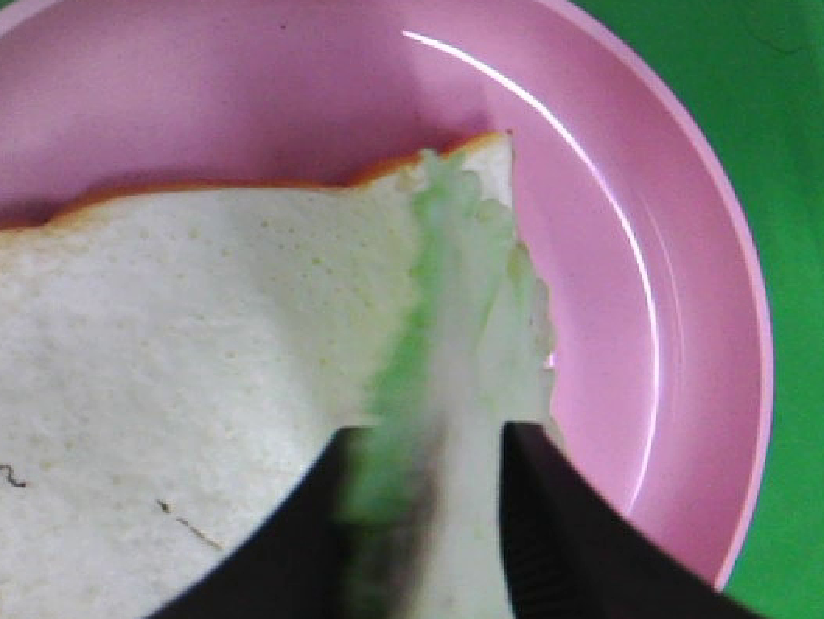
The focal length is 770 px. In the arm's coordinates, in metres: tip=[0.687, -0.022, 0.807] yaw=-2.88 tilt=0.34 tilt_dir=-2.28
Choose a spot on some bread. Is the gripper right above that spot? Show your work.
Bread: at (159, 350)
Spot straight below the gripper: (364, 385)
Gap right in the picture ≈ -0.042 m
Gap up in the picture ≈ 0.010 m
Picture right, in the arm's axes = (cos(yaw), sin(yaw)) = (cos(-2.88), sin(-2.88)) = (-0.966, -0.259)
Picture up, in the arm's axes = (-sin(yaw), cos(yaw)) = (0.259, -0.966)
Move = gap right × picture right + gap up × picture up = -0.042 × (-0.966, -0.259) + 0.010 × (0.259, -0.966) = (0.043, 0.001) m
New position = tip + move = (0.687, -0.022) + (0.043, 0.001) = (0.730, -0.021) m
Length of the move = √(0.043² + 0.001²) = 0.043 m
Lined up (within 0.02 m)? 0.043 ≥ 0.02, so no
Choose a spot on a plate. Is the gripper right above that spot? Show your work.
Plate: at (182, 59)
Spot straight below the gripper: (364, 385)
Gap right in the picture ≈ -0.035 m
Gap up in the picture ≈ 0.067 m
Picture right, in the arm's axes = (cos(yaw), sin(yaw)) = (cos(-2.88), sin(-2.88)) = (-0.966, -0.259)
Picture up, in the arm's axes = (-sin(yaw), cos(yaw)) = (0.259, -0.966)
Move = gap right × picture right + gap up × picture up = -0.035 × (-0.966, -0.259) + 0.067 × (0.259, -0.966) = (0.051, -0.056) m
New position = tip + move = (0.687, -0.022) + (0.051, -0.056) = (0.738, -0.078) m
Length of the move = √(0.051² + (-0.056)²) = 0.076 m
Lined up (within 0.02 m)? 0.076 ≥ 0.02, so no
